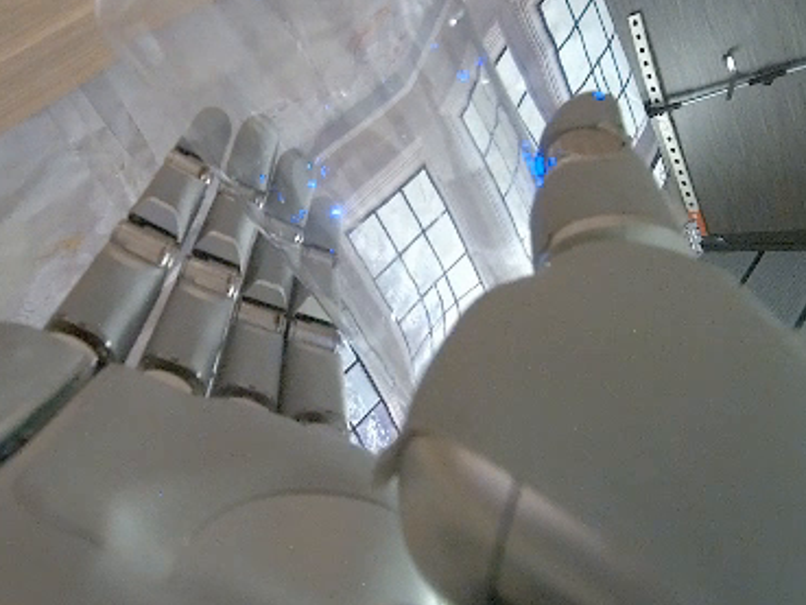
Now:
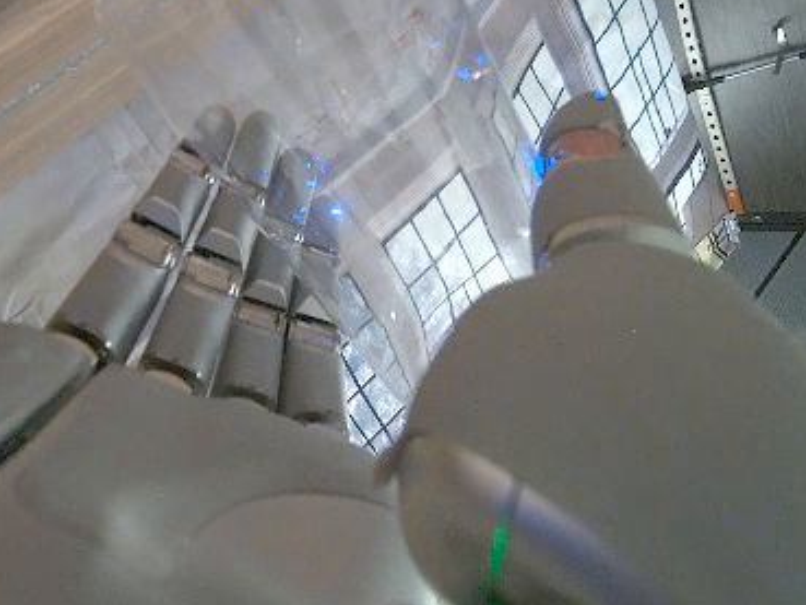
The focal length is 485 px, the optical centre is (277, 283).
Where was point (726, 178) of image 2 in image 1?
[688, 200]
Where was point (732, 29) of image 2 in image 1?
[686, 58]
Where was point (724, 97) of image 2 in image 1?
[681, 122]
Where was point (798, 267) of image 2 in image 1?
[761, 285]
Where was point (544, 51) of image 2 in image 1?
[508, 55]
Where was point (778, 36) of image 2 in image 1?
[728, 64]
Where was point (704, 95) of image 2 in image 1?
[663, 120]
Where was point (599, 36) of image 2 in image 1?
[561, 42]
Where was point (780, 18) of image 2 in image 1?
[729, 47]
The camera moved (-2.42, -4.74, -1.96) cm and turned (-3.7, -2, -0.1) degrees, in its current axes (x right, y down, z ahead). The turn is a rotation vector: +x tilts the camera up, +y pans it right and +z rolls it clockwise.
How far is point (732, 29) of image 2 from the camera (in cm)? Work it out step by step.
Same point in image 1: (686, 58)
Lens distortion: small, but non-square pixels can throw off triangulation
Depth by eye: about 153.6 cm
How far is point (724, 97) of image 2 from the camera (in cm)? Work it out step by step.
Same point in image 1: (681, 122)
Lens distortion: small, but non-square pixels can throw off triangulation
Depth by eye: about 165.4 cm
